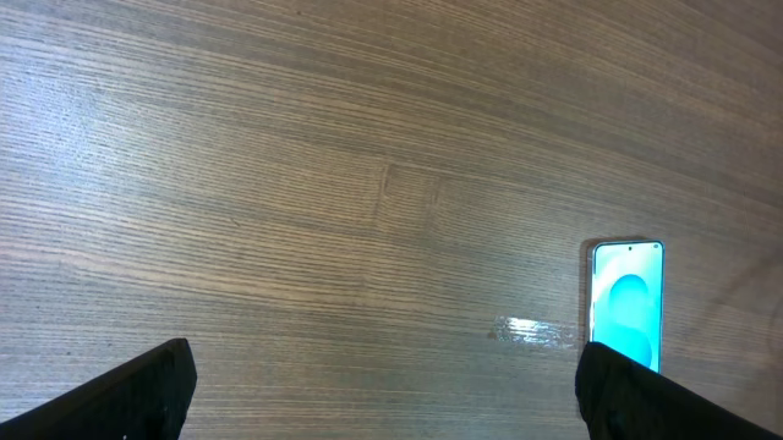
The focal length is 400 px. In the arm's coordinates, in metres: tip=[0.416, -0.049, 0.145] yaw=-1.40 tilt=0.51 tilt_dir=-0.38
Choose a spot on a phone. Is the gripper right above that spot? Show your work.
Phone: pixel (627, 282)
Going straight down, the gripper lands at: (318, 267)
Error right in the picture ≈ 0.237 m
Error up in the picture ≈ -0.018 m
Picture right, in the arm's axes = (cos(yaw), sin(yaw)) = (cos(-1.40), sin(-1.40)) = (0.170, -0.985)
Picture up, in the arm's axes = (-sin(yaw), cos(yaw)) = (0.985, 0.170)
Move = error right × picture right + error up × picture up = 0.237 × (0.170, -0.985) + (-0.018) × (0.985, 0.170) = (0.023, -0.237) m
New position = tip + move = (0.416, -0.049) + (0.023, -0.237) = (0.439, -0.286) m
Distance to move = √(0.023² + (-0.237)²) = 0.238 m
Lined up (within 0.02 m)? 0.238 ≥ 0.02, so no
